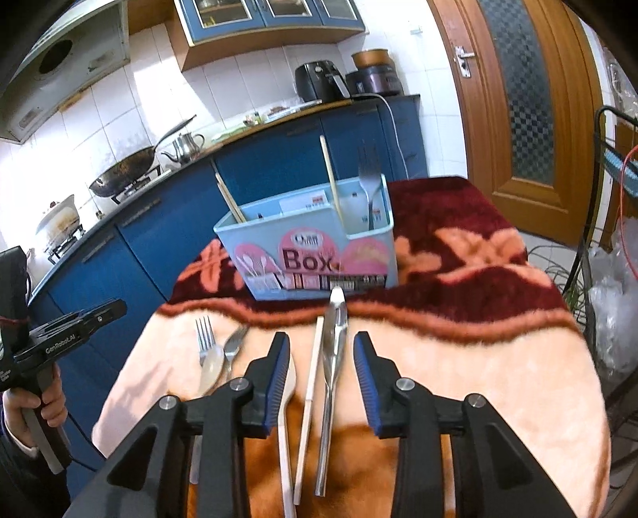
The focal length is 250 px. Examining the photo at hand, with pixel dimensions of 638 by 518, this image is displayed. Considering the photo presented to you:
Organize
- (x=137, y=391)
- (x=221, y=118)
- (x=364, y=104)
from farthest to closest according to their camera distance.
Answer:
(x=221, y=118) → (x=364, y=104) → (x=137, y=391)

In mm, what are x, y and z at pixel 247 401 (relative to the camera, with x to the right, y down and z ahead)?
(-25, 43, 73)

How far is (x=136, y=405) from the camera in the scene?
215 mm

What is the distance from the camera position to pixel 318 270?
0.840 feet

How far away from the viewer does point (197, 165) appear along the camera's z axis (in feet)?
2.13

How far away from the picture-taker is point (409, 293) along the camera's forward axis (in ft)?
0.78

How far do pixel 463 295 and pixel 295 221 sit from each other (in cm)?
17.9

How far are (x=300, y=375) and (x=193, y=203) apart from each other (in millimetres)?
708

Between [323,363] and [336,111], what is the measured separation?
1.02 meters

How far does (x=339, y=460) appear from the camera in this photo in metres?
0.14

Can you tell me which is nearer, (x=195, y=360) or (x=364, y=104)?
(x=195, y=360)

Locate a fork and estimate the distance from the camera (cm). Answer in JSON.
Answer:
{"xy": [205, 336], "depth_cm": 27.4}

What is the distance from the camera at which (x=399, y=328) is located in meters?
0.21

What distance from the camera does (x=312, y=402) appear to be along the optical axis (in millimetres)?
181

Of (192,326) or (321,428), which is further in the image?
(192,326)

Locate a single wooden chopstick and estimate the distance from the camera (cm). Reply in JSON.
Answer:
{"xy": [312, 378], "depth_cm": 19.3}

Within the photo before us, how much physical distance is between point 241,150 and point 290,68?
0.92 meters

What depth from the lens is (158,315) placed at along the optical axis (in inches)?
13.82

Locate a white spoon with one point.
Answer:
(290, 381)

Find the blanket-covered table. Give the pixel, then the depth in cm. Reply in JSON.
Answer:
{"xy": [498, 378], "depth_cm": 14.0}

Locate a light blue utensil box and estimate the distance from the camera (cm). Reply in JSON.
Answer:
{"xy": [319, 246], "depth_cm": 23.7}

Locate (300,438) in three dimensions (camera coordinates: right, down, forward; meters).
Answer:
(-0.015, 0.125, 0.158)

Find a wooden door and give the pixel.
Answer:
(530, 100)
